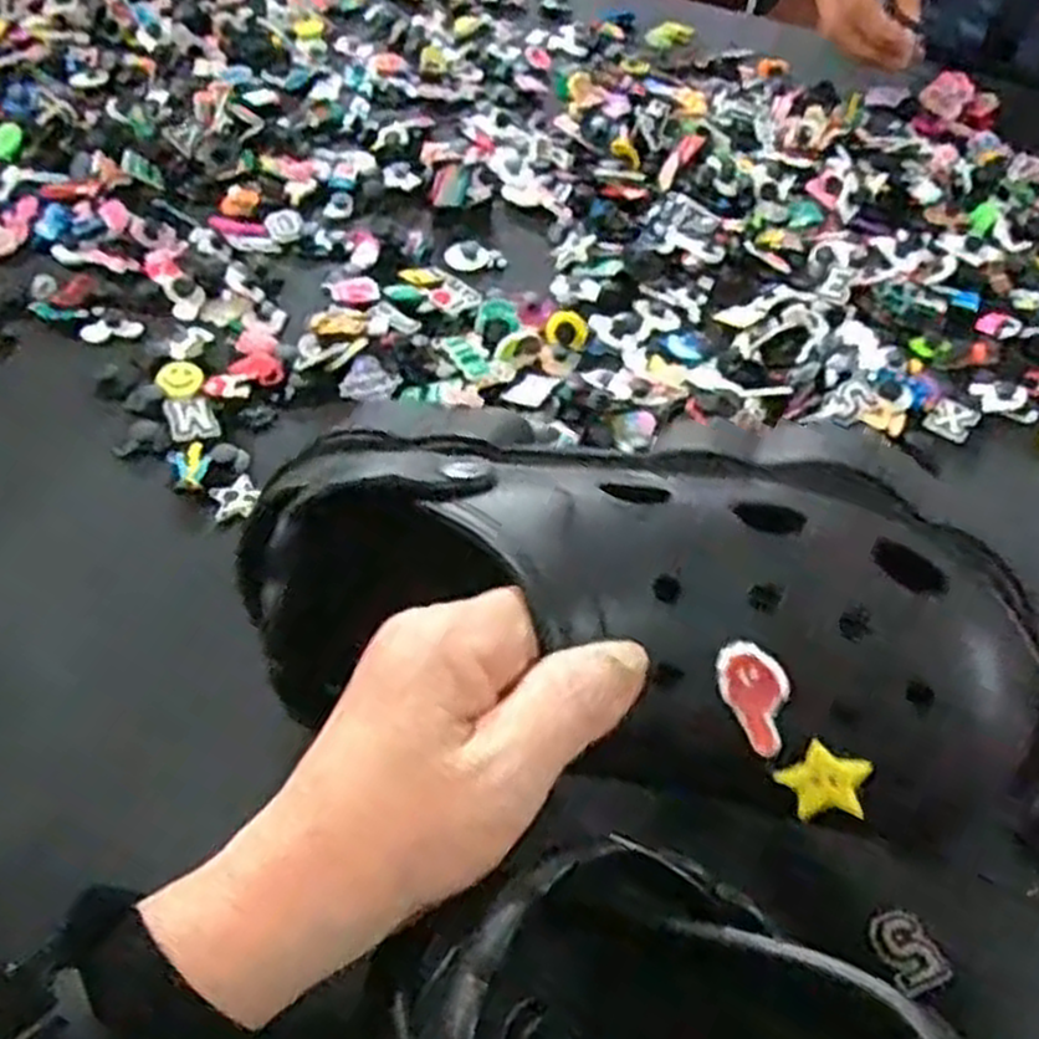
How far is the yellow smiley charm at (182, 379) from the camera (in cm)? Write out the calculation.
Edges: (154, 379), (204, 379)
True size ~ 2.4 cm
Size in the image = 204 - 154 = 50 px
Focal length ~ 1000 px
Distance from the camera = focal length * true size / size in the image = 1000 * 2.4 / 50 = 48.0 cm
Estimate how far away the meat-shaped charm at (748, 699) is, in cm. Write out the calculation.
Edges: (720, 650), (781, 750)
True size ~ 3.3 cm
Size in the image = sqrt((781 - 720)**2 + (750 - 650)**2) = 117 px
Distance from the camera = focal length * true size / size in the image = 1000 * 3.3 / 117 = 28.2 cm
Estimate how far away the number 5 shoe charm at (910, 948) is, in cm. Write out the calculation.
Edges: (880, 911), (934, 991)
True size ~ 3.3 cm
Size in the image = sqrt((934 - 880)**2 + (991 - 911)**2) = 97 px
Distance from the camera = focal length * true size / size in the image = 1000 * 3.3 / 97 = 34.0 cm
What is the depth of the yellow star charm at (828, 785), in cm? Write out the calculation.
Edges: (771, 773), (872, 772)
True size ~ 2.9 cm
Size in the image = sqrt((872 - 771)**2 + (773 - 772)**2) = 101 px
Distance from the camera = focal length * true size / size in the image = 1000 * 2.9 / 101 = 28.7 cm
